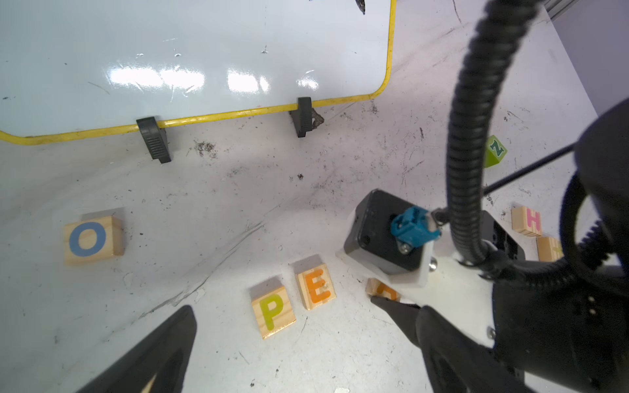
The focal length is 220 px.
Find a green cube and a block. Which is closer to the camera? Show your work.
Green cube: at (496, 150), depth ≈ 29.9 cm
Block: at (92, 238), depth ≈ 16.8 cm
Comparison: 16.8 < 29.9
Closer: block
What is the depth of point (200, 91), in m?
0.19
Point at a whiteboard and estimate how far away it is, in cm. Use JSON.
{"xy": [101, 64], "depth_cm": 16.6}
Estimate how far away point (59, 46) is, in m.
0.15
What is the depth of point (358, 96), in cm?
24.5
